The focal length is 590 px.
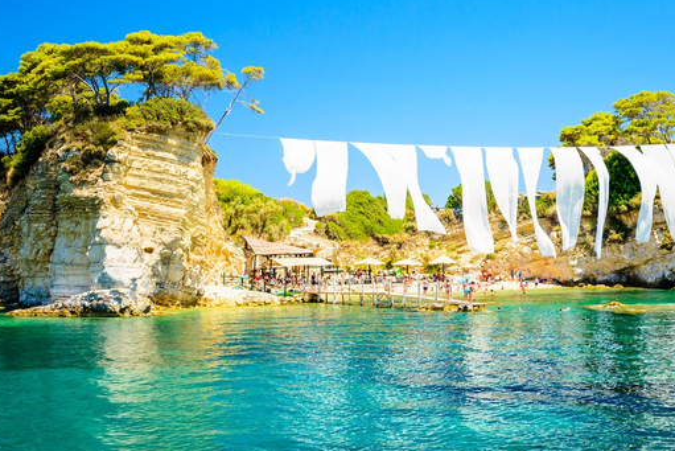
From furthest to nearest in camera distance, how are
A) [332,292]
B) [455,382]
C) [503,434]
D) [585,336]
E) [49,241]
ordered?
[332,292] > [49,241] > [585,336] > [455,382] > [503,434]

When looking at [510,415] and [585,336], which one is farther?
[585,336]

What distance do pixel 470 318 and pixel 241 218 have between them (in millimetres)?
34019

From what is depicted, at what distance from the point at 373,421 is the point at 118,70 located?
27.0m

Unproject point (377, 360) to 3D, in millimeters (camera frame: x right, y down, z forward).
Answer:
(1009, 3351, 14514)

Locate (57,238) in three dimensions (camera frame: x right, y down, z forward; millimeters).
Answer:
(-12271, 592, 27486)

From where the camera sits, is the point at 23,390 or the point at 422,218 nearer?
the point at 23,390

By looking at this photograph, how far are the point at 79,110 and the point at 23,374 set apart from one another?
65.4 feet

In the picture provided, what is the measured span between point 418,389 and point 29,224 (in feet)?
79.3

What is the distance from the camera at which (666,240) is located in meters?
39.8

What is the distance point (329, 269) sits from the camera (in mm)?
45439

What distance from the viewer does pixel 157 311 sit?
1099 inches

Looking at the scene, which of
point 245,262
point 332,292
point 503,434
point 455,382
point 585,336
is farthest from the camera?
point 245,262

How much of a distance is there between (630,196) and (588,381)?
118 ft

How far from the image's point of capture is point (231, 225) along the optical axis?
54.8 metres

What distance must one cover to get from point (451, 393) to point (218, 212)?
1055 inches

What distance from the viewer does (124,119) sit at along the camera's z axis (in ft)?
91.1

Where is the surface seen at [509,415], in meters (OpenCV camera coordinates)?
(2.70, 2.99, 8.93)

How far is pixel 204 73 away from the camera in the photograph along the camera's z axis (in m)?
31.0

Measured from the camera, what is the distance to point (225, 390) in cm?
1150

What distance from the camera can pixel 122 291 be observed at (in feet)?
86.0

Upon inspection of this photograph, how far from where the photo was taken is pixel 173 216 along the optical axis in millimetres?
27748

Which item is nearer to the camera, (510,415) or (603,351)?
(510,415)
